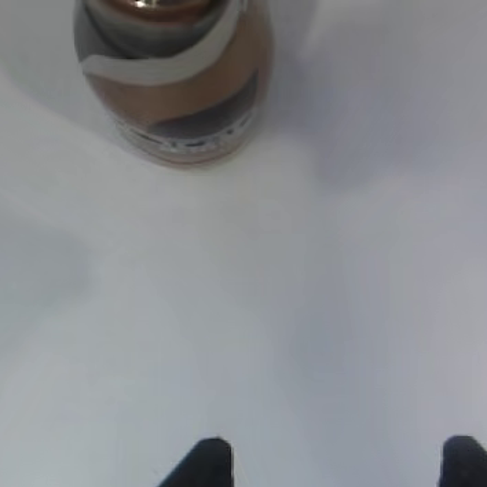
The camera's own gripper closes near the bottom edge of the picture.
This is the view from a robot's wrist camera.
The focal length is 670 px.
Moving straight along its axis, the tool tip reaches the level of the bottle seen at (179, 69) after 7.8 centimetres.
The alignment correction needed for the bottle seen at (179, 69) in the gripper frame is 3.9 centimetres to the left and 6.7 centimetres up.
